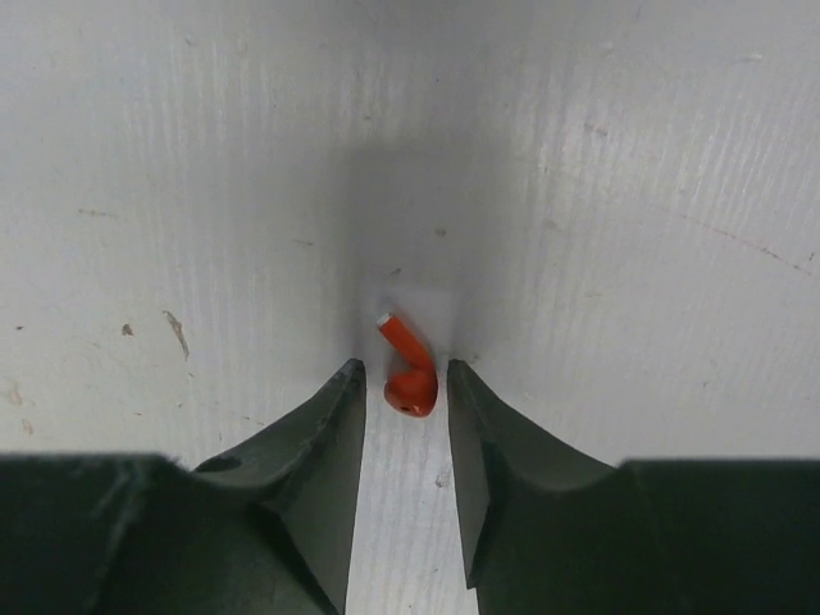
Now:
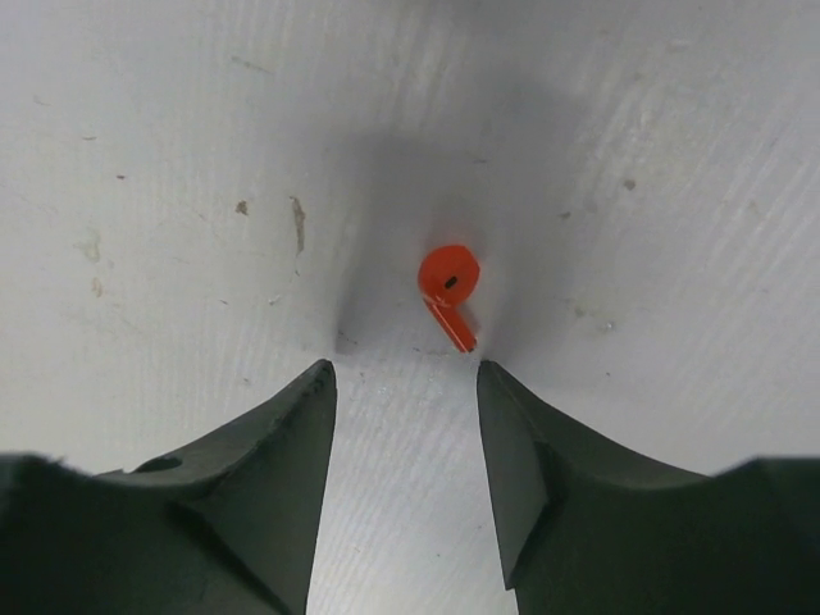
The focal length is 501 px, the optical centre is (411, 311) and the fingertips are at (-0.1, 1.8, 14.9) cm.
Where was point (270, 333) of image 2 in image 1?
[188, 433]
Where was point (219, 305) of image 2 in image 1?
[136, 418]
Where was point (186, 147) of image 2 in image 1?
[65, 291]
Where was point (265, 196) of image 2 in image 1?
[142, 316]
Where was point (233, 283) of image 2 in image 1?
[141, 396]
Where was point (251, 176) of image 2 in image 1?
[126, 302]
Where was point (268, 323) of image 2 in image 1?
[182, 424]
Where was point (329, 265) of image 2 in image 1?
[215, 362]
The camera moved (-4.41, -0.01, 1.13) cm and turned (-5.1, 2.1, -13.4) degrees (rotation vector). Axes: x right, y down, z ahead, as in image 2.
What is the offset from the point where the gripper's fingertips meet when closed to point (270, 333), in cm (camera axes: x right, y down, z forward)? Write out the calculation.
Same point in image 1: (188, 433)
Lens distortion: small
With the camera's turn undone = (188, 433) rotated by (5.1, -2.1, 13.4) degrees = (152, 332)
Parallax in x = 152 - 270 = -118 px
Pixels from centre = 152 - 411 = -259 px
Depth = (focal length · move right - pixels from centre · move ahead) / parallax = (501 · (-4.41) - (-259) · 1.13) / (-118) = (-2209.41 - (-292.67)) / (-118) = -1916.74 / (-118) = 16.2 cm
Right of the camera = (x - centre x) · depth / focal length = (270 - 411) · 16.2 / 501 = -4.6 cm
Down from the camera = (y - centre y) · depth / focal length = (333 - 311) · 16.2 / 501 = 0.7 cm
Offset = (right, down, depth) - fingertips = (-4.6, 0.7, 16.2) - (-0.1, 1.8, 14.9) = (-4.5, -1.1, 1.3) cm
If I closed now, would that point be between the fingertips? no
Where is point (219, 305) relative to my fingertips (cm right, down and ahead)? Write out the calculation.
Same point in image 1: (136, 418)
Lens distortion: small
With the camera's turn undone = (136, 418) rotated by (5.1, -2.1, 13.4) degrees = (102, 305)
Parallax in x = 102 - 219 = -117 px
Pixels from centre = 102 - 411 = -309 px
Depth = (focal length · move right - pixels from centre · move ahead) / parallax = (501 · (-4.41) - (-309) · 1.13) / (-117) = (-2209.41 - (-349.17)) / (-117) = -1860.24 / (-117) = 15.9 cm
Right of the camera = (x - centre x) · depth / focal length = (219 - 411) · 15.9 / 501 = -6.1 cm
Down from the camera = (y - centre y) · depth / focal length = (305 - 311) · 15.9 / 501 = -0.2 cm
Offset = (right, down, depth) - fingertips = (-6.1, -0.2, 15.9) - (-0.1, 1.8, 14.9) = (-6.0, -2.0, 1.0) cm
If I closed now, would that point be between the fingertips? no
